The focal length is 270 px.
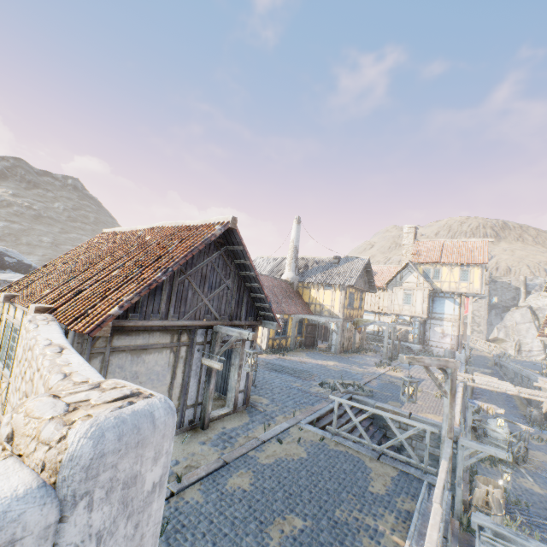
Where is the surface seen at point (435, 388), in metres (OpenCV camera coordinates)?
(9.37, 6.65, 15.82)

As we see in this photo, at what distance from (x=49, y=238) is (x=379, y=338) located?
7547cm

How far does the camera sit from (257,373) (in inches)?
560

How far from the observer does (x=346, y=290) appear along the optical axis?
23844 mm

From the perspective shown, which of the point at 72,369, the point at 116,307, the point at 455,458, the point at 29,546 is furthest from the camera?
the point at 455,458

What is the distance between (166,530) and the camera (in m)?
4.49

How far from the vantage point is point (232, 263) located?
8.48 m

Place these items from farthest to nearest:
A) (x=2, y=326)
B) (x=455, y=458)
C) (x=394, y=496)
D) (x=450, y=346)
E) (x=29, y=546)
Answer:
1. (x=450, y=346)
2. (x=455, y=458)
3. (x=2, y=326)
4. (x=394, y=496)
5. (x=29, y=546)

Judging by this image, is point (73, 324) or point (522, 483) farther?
point (522, 483)

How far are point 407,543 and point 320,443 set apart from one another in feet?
11.0

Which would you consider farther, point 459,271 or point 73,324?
point 459,271

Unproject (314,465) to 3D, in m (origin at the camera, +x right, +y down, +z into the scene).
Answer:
(1.03, 4.78, 6.82)

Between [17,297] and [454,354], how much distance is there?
1278 inches

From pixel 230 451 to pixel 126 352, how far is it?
3541mm

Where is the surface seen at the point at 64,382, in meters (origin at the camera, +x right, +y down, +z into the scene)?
(-1.86, 0.97, 2.43)

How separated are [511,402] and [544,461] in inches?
475

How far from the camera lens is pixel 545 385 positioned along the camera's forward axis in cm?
2042

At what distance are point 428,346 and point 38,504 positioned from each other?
3375 centimetres

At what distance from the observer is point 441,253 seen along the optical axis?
30.0 metres

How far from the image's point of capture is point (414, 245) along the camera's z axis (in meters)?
32.2

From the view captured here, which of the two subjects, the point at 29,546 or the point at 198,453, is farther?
the point at 198,453

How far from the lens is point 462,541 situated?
9180 mm

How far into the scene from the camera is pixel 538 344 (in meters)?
48.7
